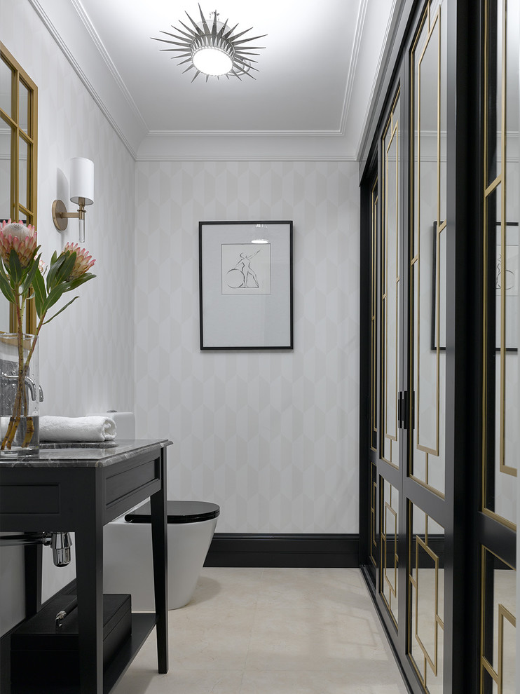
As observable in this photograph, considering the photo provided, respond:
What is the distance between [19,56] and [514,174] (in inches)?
64.6

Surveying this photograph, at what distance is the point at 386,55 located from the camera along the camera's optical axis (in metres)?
2.27

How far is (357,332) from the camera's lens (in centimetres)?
354

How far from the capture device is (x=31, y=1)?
2.05 m

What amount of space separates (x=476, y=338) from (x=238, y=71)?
203 cm

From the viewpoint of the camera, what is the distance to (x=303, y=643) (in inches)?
96.0

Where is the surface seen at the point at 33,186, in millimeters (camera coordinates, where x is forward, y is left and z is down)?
(2094, 767, -543)

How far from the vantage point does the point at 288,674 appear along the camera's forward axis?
219 cm

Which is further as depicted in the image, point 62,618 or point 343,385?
point 343,385

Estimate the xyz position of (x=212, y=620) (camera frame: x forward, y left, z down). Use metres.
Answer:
(2.69, 0.21, 1.19)

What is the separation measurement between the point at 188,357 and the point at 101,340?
0.72 m

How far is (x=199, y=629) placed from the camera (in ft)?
8.47

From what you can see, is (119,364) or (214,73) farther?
(119,364)

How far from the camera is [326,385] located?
3547 mm

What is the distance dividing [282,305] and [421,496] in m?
1.90

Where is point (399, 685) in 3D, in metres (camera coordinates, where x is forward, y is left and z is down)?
(2.11, -0.47, 1.16)

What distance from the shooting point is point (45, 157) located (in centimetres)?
222

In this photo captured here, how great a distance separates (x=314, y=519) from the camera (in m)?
3.55

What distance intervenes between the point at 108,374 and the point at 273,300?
1.05 metres

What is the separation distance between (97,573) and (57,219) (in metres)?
1.39

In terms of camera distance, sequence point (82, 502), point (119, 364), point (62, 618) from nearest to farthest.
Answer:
point (82, 502)
point (62, 618)
point (119, 364)

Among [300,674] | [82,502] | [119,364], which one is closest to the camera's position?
[82,502]

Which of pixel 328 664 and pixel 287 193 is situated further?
pixel 287 193
